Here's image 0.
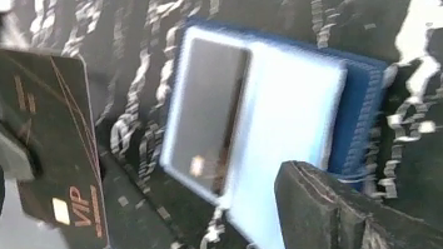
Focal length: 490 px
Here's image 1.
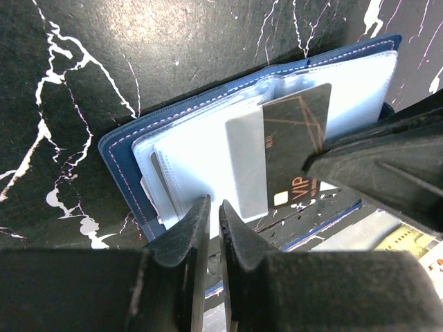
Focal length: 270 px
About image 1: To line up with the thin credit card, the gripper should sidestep right.
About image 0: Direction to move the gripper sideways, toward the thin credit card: left.
